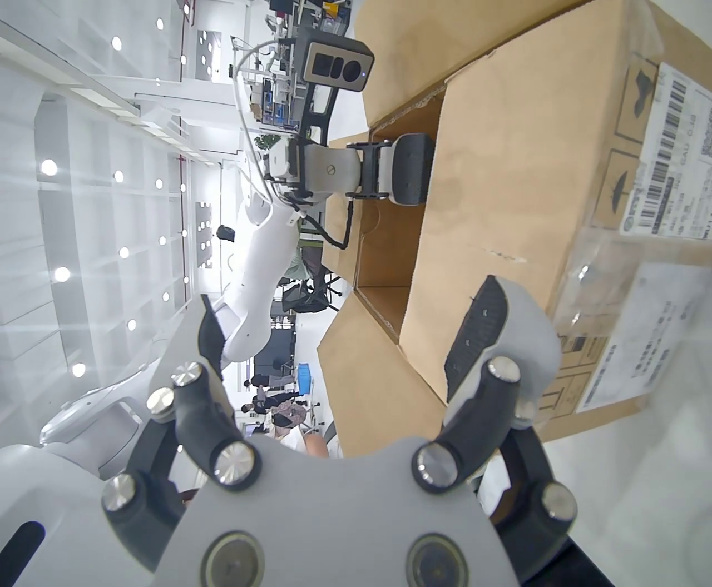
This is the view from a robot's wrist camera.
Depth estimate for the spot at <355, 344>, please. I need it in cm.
Around 35.1 centimetres
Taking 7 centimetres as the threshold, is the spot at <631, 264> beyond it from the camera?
Yes
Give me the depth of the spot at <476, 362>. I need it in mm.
Around 75 millimetres
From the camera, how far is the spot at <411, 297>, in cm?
Around 24.2 centimetres
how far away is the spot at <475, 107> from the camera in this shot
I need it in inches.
Around 6.2 inches
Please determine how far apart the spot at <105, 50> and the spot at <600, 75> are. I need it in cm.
Around 643.1 centimetres
